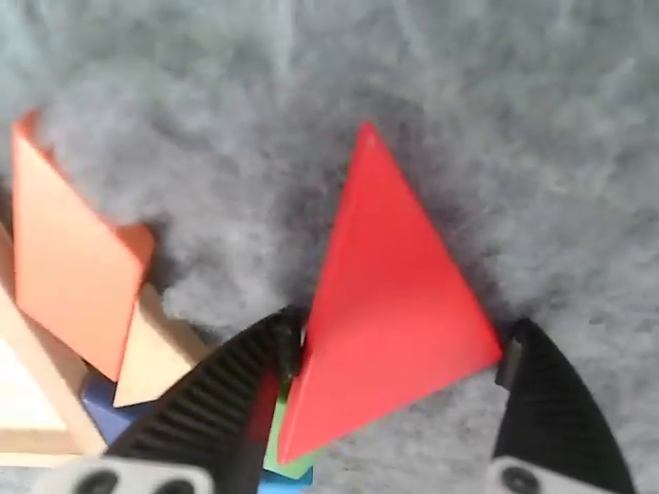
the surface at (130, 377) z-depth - 0.123 metres.
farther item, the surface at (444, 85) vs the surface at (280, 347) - The surface at (280, 347).
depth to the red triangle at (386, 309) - 0.103 metres.
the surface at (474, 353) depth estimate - 0.111 metres.
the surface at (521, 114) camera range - 0.079 metres.
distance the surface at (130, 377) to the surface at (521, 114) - 0.111 metres.
